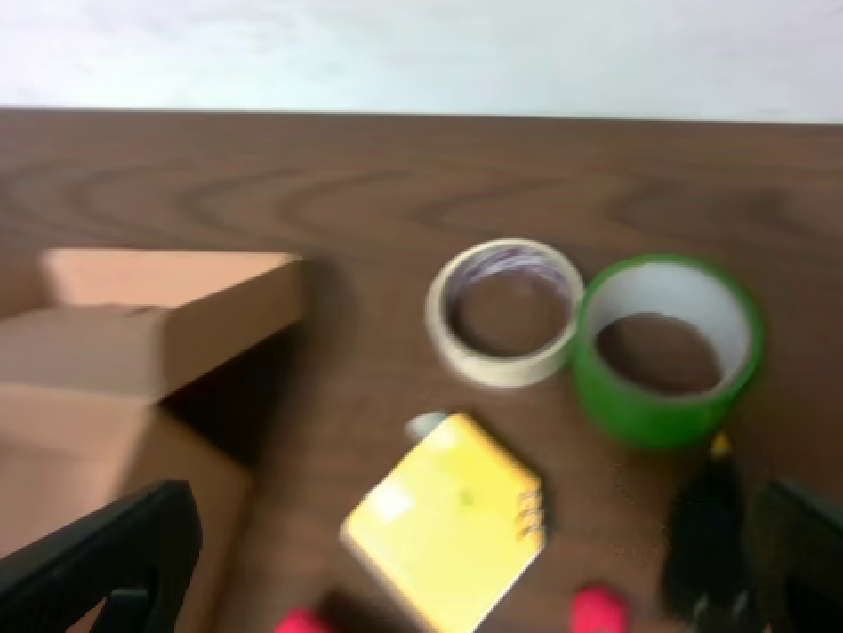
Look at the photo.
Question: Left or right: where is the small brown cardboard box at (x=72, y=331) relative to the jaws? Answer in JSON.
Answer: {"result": "left"}

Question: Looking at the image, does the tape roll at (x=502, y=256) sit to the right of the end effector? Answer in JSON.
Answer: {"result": true}

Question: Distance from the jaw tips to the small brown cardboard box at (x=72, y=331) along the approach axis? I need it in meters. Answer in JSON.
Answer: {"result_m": 0.228}

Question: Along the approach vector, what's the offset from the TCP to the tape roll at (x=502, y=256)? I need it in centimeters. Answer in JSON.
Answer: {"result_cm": 27.4}

